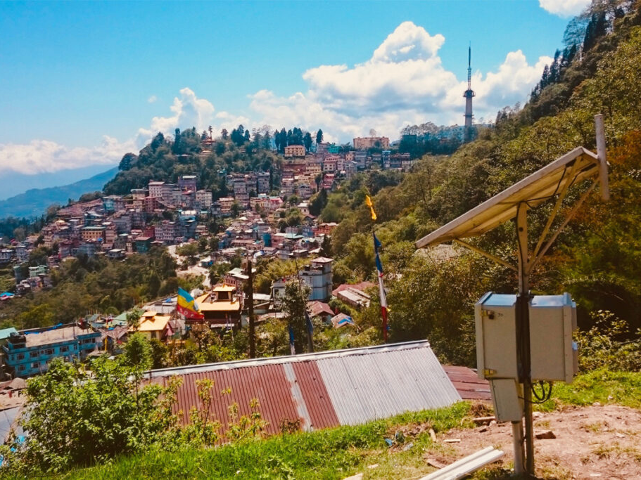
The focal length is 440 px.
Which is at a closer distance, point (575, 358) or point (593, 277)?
point (575, 358)

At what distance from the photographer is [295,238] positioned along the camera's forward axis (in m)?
72.1

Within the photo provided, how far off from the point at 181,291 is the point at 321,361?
9.22 meters

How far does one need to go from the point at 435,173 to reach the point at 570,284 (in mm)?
30092

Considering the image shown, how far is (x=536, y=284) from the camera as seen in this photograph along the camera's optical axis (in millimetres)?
11910

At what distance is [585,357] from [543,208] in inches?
315

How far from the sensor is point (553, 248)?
1268 cm

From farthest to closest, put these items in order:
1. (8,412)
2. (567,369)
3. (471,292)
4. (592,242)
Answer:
1. (471,292)
2. (592,242)
3. (8,412)
4. (567,369)

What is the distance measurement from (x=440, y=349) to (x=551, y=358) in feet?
36.0

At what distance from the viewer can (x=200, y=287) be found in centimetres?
6097

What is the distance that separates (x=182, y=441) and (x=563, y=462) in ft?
11.7

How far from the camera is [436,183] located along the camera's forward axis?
127ft

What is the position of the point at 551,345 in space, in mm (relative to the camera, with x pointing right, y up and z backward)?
(1483, -678, -2763)

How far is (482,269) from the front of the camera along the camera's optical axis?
13741 millimetres

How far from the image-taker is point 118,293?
211 feet

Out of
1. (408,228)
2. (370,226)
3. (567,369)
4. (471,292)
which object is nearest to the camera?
(567,369)

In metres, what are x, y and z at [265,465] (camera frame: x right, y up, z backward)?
(-0.47, -1.95, -3.77)

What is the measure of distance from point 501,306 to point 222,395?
562 cm

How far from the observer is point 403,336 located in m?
15.5

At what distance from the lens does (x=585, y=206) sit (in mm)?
10647

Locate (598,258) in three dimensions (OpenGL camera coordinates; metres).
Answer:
(6.32, -0.42, -9.76)

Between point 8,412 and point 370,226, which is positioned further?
point 370,226

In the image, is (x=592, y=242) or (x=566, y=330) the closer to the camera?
(x=566, y=330)
